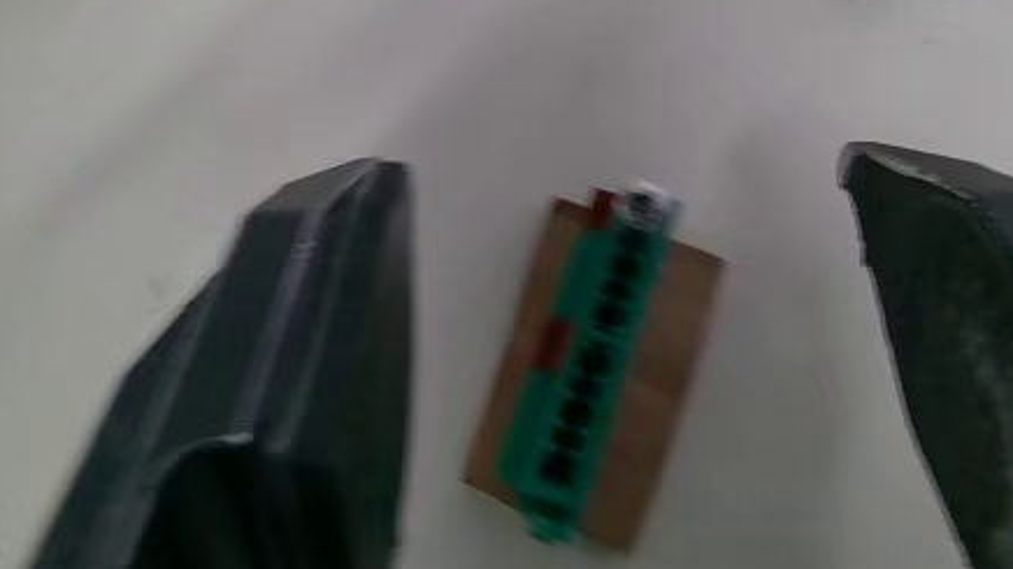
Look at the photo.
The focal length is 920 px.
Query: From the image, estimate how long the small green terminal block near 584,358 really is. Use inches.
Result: 1.8 inches
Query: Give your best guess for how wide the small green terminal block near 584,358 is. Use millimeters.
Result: 12 millimeters
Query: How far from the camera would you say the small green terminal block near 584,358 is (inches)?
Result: 4.6 inches
